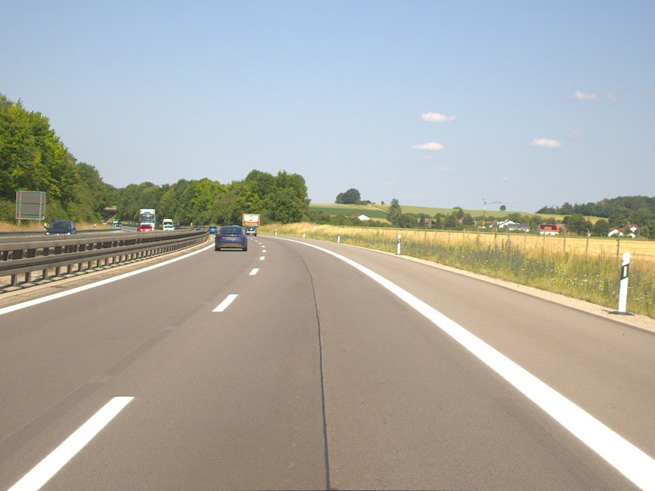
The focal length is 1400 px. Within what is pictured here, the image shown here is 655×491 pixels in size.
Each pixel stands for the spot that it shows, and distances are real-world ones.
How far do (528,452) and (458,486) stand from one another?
1.33m

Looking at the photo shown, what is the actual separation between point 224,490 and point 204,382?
17.3 ft

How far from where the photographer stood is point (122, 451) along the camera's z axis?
30.5 ft

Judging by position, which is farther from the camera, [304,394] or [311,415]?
[304,394]

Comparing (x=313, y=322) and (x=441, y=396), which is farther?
(x=313, y=322)

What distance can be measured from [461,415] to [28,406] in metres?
3.53

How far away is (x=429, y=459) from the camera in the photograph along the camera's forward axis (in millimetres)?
8994

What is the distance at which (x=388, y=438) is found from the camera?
9.83 metres

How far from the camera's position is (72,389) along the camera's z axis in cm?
1270

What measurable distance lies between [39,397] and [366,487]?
483cm

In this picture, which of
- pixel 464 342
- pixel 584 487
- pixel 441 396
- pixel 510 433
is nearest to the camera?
pixel 584 487

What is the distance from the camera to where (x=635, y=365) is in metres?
15.0

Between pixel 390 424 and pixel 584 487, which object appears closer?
pixel 584 487

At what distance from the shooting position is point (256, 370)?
1431cm

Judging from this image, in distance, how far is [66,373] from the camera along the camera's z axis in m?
14.0

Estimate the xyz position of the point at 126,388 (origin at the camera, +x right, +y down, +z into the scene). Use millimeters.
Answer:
(-1820, 1289, 12703)

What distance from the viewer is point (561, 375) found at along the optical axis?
46.1 feet

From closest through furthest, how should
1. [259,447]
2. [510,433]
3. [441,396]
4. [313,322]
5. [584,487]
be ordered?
[584,487] → [259,447] → [510,433] → [441,396] → [313,322]

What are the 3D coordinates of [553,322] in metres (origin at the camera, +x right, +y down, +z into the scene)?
(3.46, 1.17, 21.42)

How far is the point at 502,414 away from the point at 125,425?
2962 millimetres

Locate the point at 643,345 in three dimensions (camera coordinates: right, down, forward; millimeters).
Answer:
(3976, 1245, 17633)

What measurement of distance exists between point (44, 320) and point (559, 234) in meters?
31.9

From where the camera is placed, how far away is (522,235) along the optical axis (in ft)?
184
